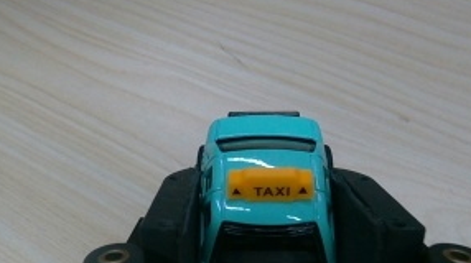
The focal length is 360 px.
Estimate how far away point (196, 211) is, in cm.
8.4
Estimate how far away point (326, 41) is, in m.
0.191
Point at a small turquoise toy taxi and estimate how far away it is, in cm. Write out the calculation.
Position in the image: (267, 229)
Edge pixels: (201, 229), (331, 229)
Size in pixels = 331 − 201 = 130 px
True size ≈ 3.0 cm
Depth = focal length × true size / size in pixels = 360 × 3.0 / 130 = 8.3 cm
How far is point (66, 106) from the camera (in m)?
0.178
